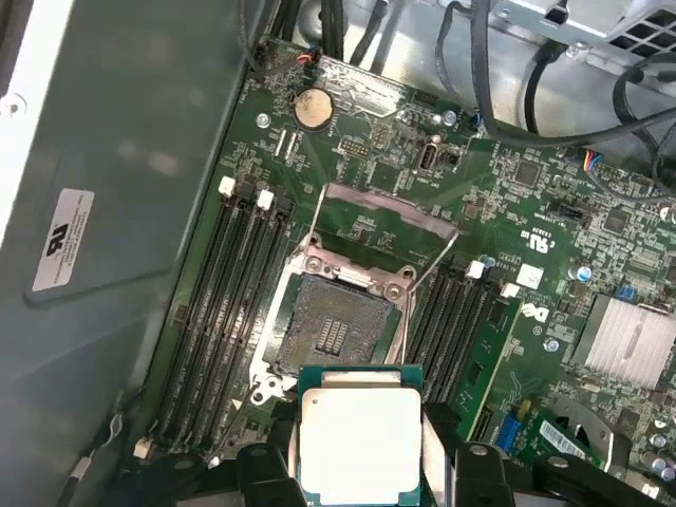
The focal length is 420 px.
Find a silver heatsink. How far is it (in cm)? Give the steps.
Pixel: (627, 338)
Edge pixels: (586, 327), (667, 356)
Apparent span = √((667 - 586)² + (356 - 327)²) = 86 px
Real span ≈ 4.8 cm
Depth = focal length × real span / apparent span = 420 × 4.8 / 86 = 23.4 cm
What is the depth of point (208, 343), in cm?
23.5
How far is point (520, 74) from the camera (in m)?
0.24
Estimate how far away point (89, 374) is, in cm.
17.0
